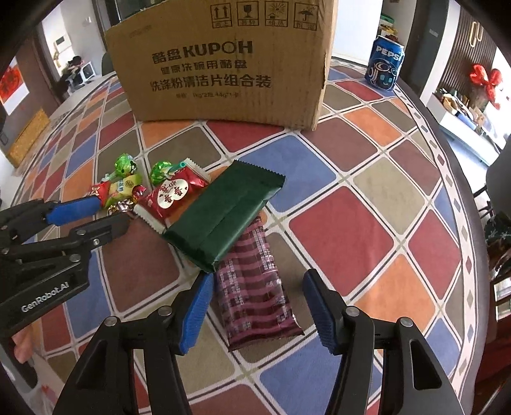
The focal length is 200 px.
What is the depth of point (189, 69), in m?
0.134
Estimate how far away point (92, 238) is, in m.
0.089
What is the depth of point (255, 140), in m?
0.182
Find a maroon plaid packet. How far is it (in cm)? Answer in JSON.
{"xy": [255, 287], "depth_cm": 11.5}
